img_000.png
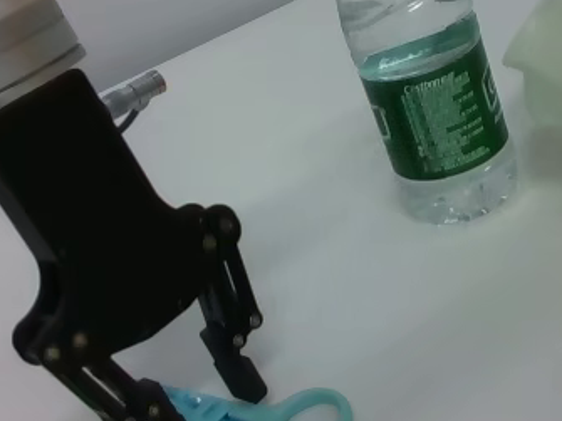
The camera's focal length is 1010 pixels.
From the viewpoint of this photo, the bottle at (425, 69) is 43.8 cm away.
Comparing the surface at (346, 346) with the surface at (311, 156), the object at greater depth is the surface at (311, 156).
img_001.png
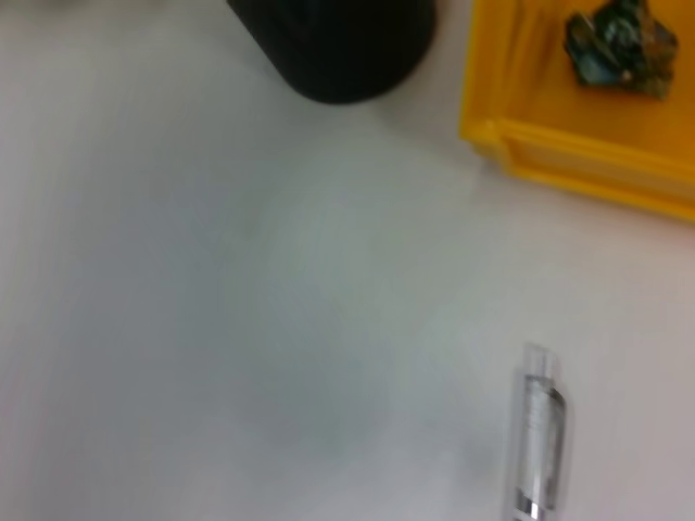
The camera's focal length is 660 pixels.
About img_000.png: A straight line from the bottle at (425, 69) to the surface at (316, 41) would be 34.6 cm long.
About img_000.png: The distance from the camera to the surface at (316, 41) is 77.5 cm.
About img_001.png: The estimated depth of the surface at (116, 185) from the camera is 32.1 cm.
